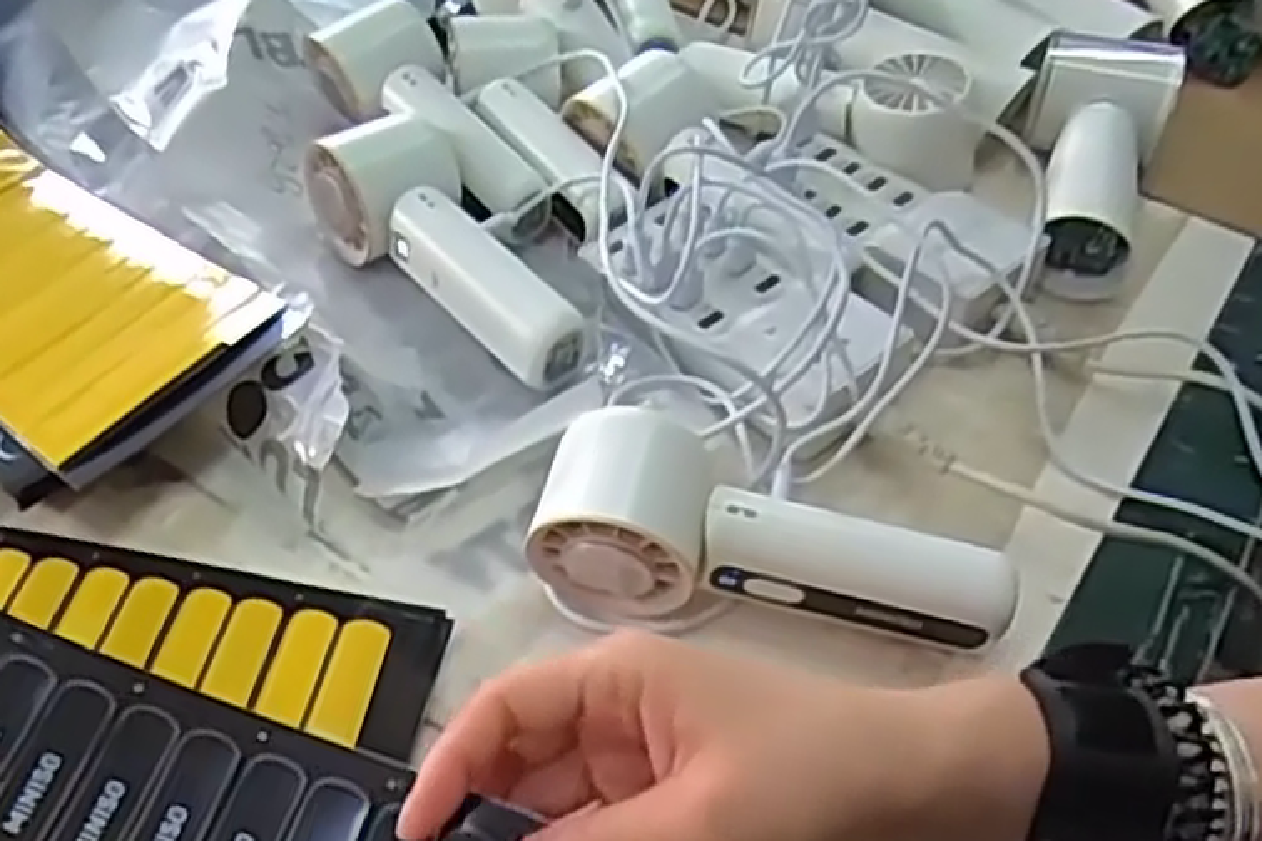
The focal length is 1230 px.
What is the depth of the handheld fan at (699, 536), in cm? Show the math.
Opposite edges: (552, 458), (999, 638)
Physical size ≈ 16.1 cm
Size in the image = √((999 − 552)² + (638 − 458)²) = 482 px
Distance = focal length × physical size ÷ size in the image = 1230 × 16.1 ÷ 482 = 41.1 cm
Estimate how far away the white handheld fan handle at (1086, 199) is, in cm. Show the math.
Opposite edges: (1093, 101), (1091, 300)
Physical size ≈ 8.9 cm
Size in the image = √((1093 − 1091)² + (300 − 101)²) = 199 px
Distance = focal length × physical size ÷ size in the image = 1230 × 8.9 ÷ 199 = 55.0 cm
